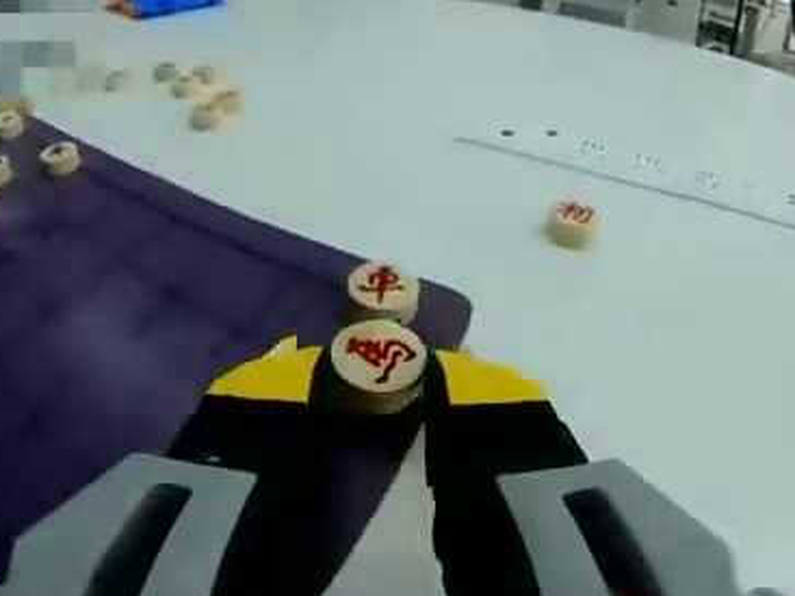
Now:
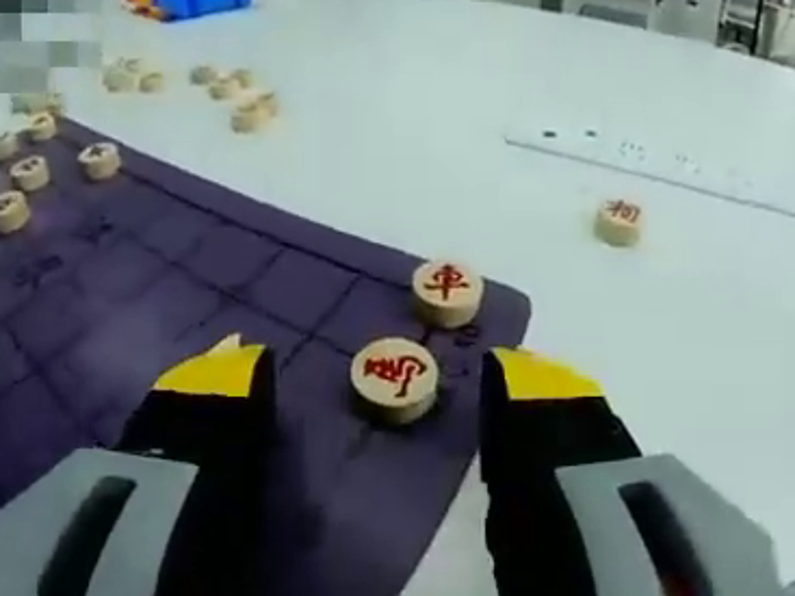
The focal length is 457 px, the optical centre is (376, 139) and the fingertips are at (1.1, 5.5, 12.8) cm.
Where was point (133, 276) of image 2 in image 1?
[84, 272]
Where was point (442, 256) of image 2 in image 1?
[383, 258]
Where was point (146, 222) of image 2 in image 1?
[100, 219]
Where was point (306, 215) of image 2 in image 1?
[254, 215]
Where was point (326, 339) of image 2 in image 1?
[259, 337]
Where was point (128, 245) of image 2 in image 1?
[82, 243]
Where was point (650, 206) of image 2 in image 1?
[605, 208]
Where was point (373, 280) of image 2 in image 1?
[313, 280]
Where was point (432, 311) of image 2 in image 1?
[366, 312]
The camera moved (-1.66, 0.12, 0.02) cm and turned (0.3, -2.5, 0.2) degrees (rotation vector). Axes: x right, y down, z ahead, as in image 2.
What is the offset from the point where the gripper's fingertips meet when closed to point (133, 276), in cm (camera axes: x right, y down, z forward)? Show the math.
In image 1: (84, 272)
Lens distortion: too large to triangulate
Depth ≈ 17.3 cm
Right of the camera ≈ -10.6 cm
Down from the camera ≈ 6.0 cm
From the fingertips = (right, down, depth) − fingertips = (-10.6, 6.0, 17.3) − (1.1, 5.5, 12.8) = (-11.7, 0.5, 4.5) cm
Would closing now pinch that exact spot? no
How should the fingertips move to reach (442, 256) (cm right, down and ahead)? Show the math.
In image 1: (383, 258)
Lens distortion: small
Without the rotation = (383, 258) rotated by (-0.3, 2.5, -0.2) degrees = (403, 261)
Shift in x = 403 − 442 = -39 px
Pixels from centre = 403 − 376 = 27 px
Depth = (focal length × move right − pixels from centre × move ahead) / shift = (457 × (-1.66) − 27 × 0.02) / (-39) = (-758.62 − 0.54) / (-39) = -759.16 / (-39) = 19.5 cm
Right of the camera ≈ 2.9 cm
Down from the camera ≈ 5.2 cm
From the fingertips = (right, down, depth) − fingertips = (2.9, 5.2, 19.5) − (1.1, 5.5, 12.8) = (1.8, -0.3, 6.7) cm
Would closing now pinch that exact spot? no
